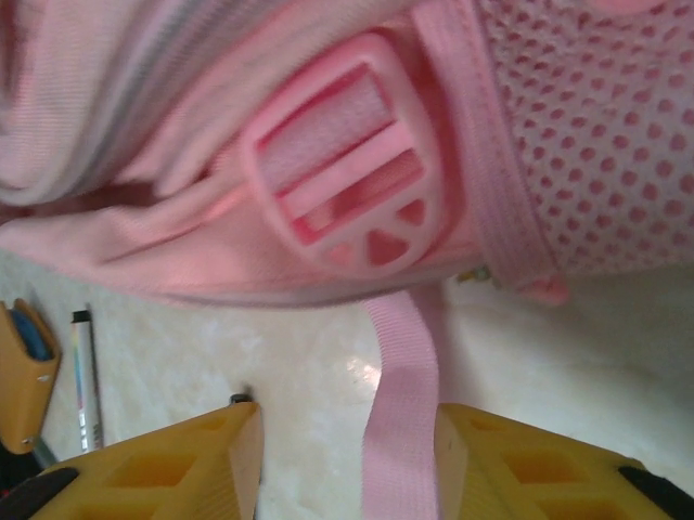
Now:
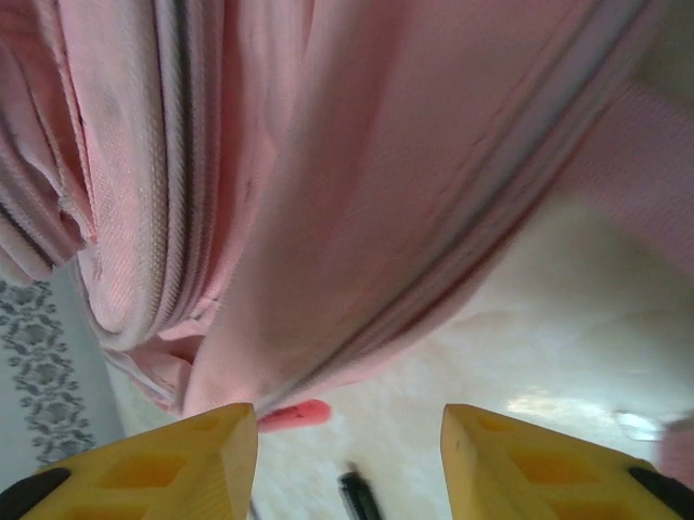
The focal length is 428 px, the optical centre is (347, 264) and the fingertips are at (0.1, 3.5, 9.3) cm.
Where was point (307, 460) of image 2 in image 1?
[194, 365]
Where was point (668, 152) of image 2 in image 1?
out of view
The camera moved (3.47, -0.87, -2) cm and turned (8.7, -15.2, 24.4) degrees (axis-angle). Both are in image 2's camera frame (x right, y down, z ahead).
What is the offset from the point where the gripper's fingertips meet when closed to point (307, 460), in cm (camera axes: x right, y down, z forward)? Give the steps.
Same point in image 1: (194, 365)
Lens distortion: small
With the camera's turn undone = (194, 365) rotated by (-8.7, 15.2, -24.4) degrees = (374, 461)
Disparity in x = 374 - 307 = 67 px
Pixels from centre = 374 - 347 = 27 px
Depth = (focal length * move right - pixels from centre * move ahead) / disparity = (428 * 3.47 - 27 * (-2)) / 67 = (1485.16 - (-54)) / 67 = 1539.16 / 67 = 23.0 cm
Right of the camera = (x - centre x) * depth / focal length = (307 - 347) * 23.0 / 428 = -2.1 cm
Down from the camera = (y - centre y) * depth / focal length = (460 - 264) * 23.0 / 428 = 10.5 cm
Offset = (right, down, depth) - fingertips = (-2.1, 10.5, 23.0) - (0.1, 3.5, 9.3) = (-2.2, 7.0, 13.7) cm
Between the fingers? no
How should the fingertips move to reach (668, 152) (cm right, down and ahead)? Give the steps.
Same point in image 1: out of view, so can't triangulate
Estimated depth: about 8.8 cm
Right of the camera = (x - centre x) * depth / focal length = (668 - 347) * 8.8 / 428 = 6.6 cm
Down from the camera = (y - centre y) * depth / focal length = (152 - 264) * 8.8 / 428 = -2.3 cm
Offset = (right, down, depth) - fingertips = (6.6, -2.3, 8.8) - (0.1, 3.5, 9.3) = (6.5, -5.8, -0.5) cm
Between the fingers? no
